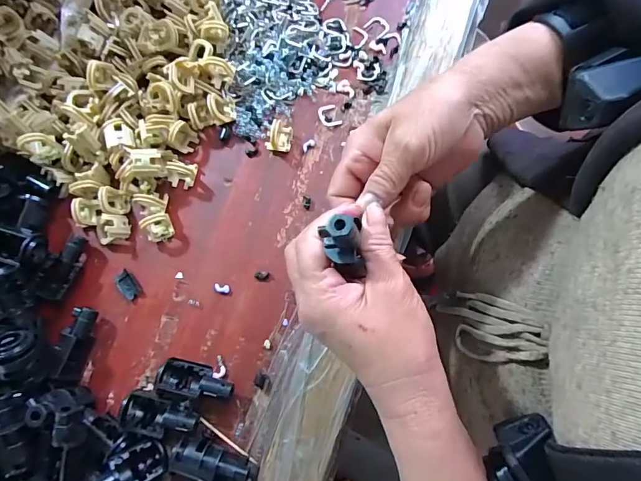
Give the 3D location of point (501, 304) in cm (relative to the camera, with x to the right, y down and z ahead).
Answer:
(12.3, 4.4, 27.4)

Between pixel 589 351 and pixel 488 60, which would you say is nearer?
pixel 589 351

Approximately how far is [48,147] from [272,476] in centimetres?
30.1

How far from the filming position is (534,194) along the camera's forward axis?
1.028 ft

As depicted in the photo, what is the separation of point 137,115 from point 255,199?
131 millimetres

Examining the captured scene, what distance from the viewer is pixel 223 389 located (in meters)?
0.282

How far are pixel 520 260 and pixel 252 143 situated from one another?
0.226 metres

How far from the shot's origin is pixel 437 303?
1.188ft

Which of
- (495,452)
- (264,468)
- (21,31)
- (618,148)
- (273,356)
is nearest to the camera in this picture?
(618,148)

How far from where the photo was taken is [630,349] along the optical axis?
144mm

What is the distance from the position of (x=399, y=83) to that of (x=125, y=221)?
25.0cm

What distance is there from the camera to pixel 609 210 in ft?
0.583

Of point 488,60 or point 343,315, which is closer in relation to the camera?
point 343,315

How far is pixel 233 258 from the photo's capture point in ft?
1.057

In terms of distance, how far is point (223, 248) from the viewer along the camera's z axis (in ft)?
1.066

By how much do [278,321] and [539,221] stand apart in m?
0.203

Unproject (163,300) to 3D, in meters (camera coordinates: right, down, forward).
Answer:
(-0.124, 0.047, 0.318)

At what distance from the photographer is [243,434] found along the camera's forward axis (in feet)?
0.959

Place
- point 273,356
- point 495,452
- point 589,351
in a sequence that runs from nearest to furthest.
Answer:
point 589,351, point 495,452, point 273,356

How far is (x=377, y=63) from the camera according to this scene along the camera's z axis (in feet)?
1.129

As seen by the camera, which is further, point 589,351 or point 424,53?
point 424,53

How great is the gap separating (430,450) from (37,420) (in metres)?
0.238

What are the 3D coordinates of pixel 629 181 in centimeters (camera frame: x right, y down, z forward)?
(13.1, -2.5, 17.1)
